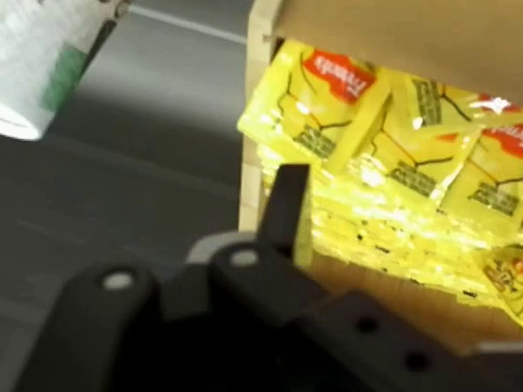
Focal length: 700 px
4.7 centimeters: is the yellow sachet near [298, 116] wider than that?

No

Could you estimate how far the yellow sachet near [298, 116] is from the camera (cm)? Round it. Digits only.

24

